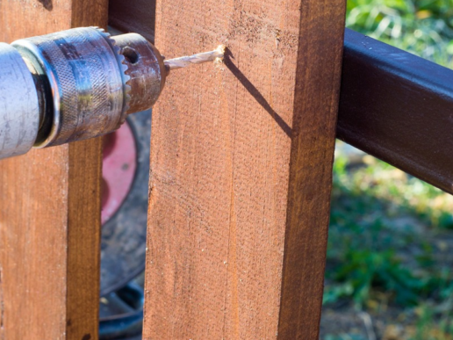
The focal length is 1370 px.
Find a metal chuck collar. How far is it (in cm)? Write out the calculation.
Position in the image: (91, 82)
Endpoints: (39, 90), (163, 67)
Apparent size = √((163 − 39)² + (90 − 67)²) = 126 px
True size ≈ 5.6 cm
Distance from the camera = focal length × true size ÷ apparent size = 1370 × 5.6 ÷ 126 = 60.9 cm
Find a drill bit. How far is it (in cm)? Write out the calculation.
Position in the image: (195, 59)
Endpoints: (166, 65), (223, 52)
Apparent size = √((223 − 166)² + (65 − 52)²) = 58 px
True size ≈ 2.6 cm
Distance from the camera = focal length × true size ÷ apparent size = 1370 × 2.6 ÷ 58 = 61.4 cm
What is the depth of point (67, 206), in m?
0.704
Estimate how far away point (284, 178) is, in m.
0.581
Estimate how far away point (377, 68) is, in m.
0.576
